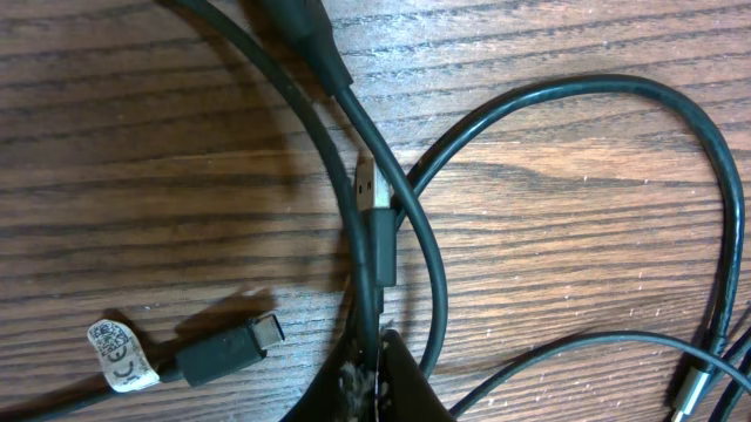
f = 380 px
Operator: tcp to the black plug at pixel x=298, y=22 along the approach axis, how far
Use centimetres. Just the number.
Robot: 1.8
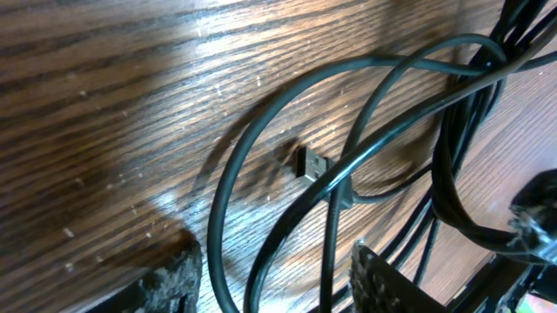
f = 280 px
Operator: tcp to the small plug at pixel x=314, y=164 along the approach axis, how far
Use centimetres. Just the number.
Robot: 2.5
